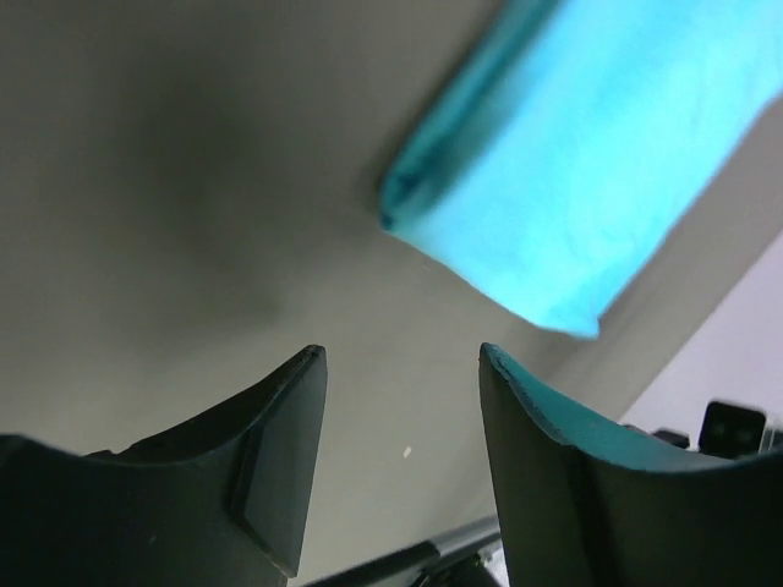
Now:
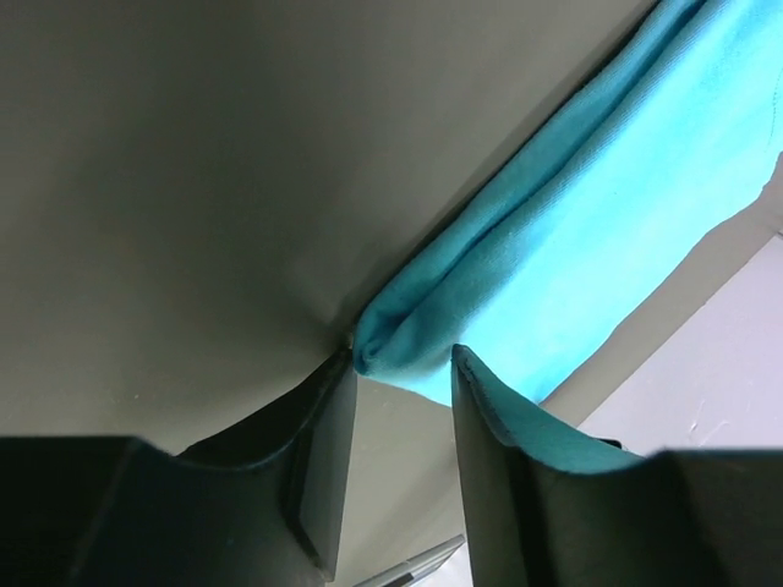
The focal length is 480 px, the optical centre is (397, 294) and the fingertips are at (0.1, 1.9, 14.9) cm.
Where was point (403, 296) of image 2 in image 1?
[418, 155]
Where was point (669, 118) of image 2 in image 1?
out of view
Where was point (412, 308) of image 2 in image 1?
[427, 166]
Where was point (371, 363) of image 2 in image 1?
[395, 216]
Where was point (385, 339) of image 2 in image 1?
[405, 199]
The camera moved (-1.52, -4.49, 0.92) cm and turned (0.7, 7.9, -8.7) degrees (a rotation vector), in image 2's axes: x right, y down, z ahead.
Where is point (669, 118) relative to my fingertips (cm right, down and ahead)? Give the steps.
Match in image 1: out of view, so can't triangulate
Depth by eye ≈ 15.2 cm
Right of the camera ≈ 8.7 cm
Down from the camera ≈ -5.7 cm
From the fingertips = (right, down, depth) - fingertips = (8.7, -5.7, 15.2) - (0.1, 1.9, 14.9) = (8.6, -7.6, 0.3) cm
Between the fingers? no
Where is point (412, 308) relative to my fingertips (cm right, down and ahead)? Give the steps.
Match in image 1: (427, 166)
Lens distortion: small
With the camera's turn undone = (427, 166) rotated by (-0.7, -7.9, 8.7) degrees = (379, 173)
Shift in y = 173 - 308 = -135 px
Pixels from centre = 173 - 294 = -121 px
Depth = (focal length · move down - pixels from centre · move ahead) / shift = (480 · (-4.49) - (-121) · 0.92) / (-135) = (-2155.2 - (-111.32)) / (-135) = -2043.88 / (-135) = 15.1 cm
Right of the camera = (x - centre x) · depth / focal length = (412 - 397) · 15.1 / 480 = 0.5 cm
Down from the camera = (y - centre y) · depth / focal length = (308 - 294) · 15.1 / 480 = 0.4 cm
From the fingertips = (right, down, depth) - fingertips = (0.5, 0.4, 15.1) - (0.1, 1.9, 14.9) = (0.4, -1.5, 0.2) cm
Between the fingers? maybe
